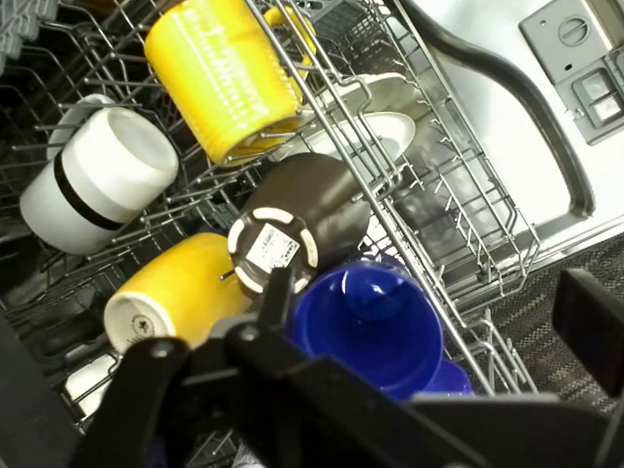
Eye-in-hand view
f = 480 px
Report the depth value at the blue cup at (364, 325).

406 mm.

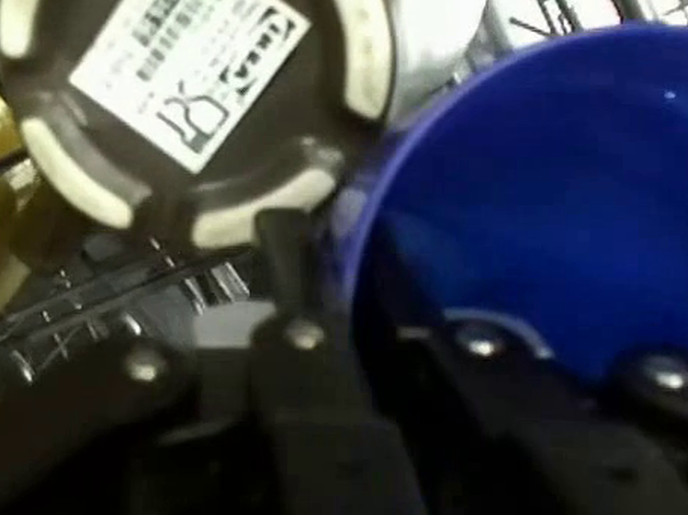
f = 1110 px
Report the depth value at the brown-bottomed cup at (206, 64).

167 mm.

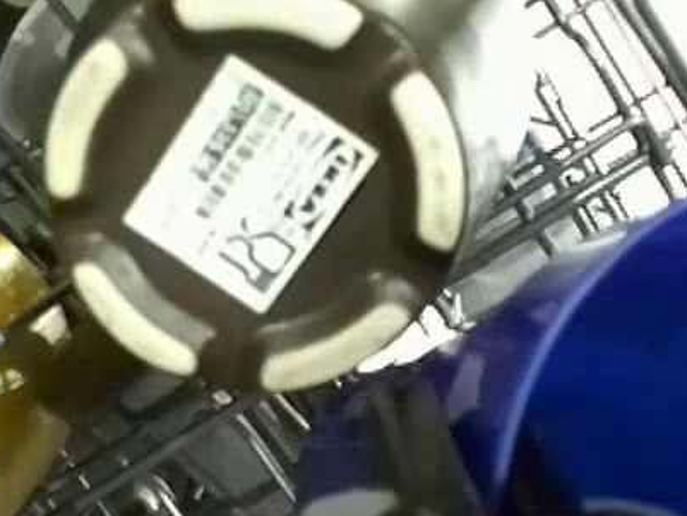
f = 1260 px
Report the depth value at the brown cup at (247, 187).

182 mm.

